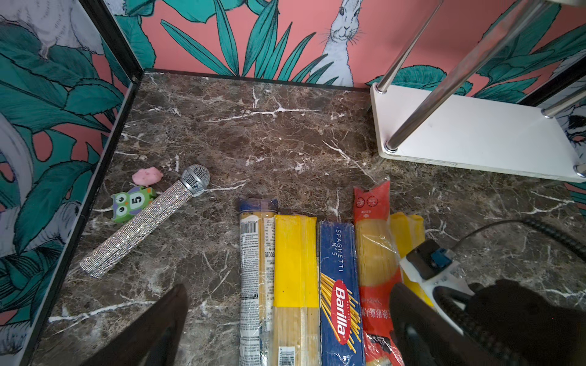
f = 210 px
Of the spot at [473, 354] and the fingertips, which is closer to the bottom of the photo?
The spot at [473, 354].

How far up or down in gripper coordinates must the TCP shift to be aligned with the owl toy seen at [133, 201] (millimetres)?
down by 121

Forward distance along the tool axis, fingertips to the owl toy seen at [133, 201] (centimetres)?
26.4

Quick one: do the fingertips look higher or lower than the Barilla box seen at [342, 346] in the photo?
Higher.

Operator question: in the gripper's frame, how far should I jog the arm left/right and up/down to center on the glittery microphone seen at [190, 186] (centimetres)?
left by 17.5, down by 9.8

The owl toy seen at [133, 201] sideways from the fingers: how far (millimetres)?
left by 281

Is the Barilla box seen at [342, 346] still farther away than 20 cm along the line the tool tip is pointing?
Nope.

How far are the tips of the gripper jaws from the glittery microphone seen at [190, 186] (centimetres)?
34.0

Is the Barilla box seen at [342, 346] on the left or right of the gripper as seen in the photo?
right

